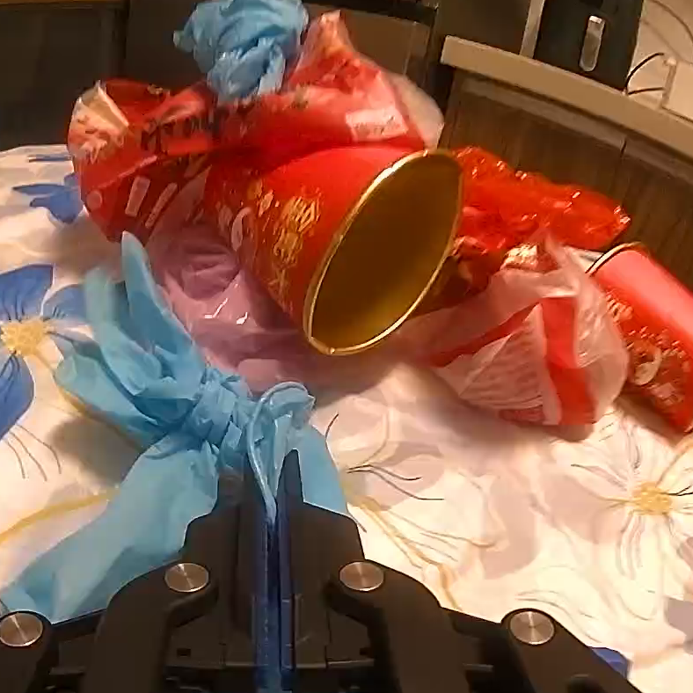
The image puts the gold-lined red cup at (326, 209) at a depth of 17 cm.
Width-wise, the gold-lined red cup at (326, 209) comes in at 8 cm.
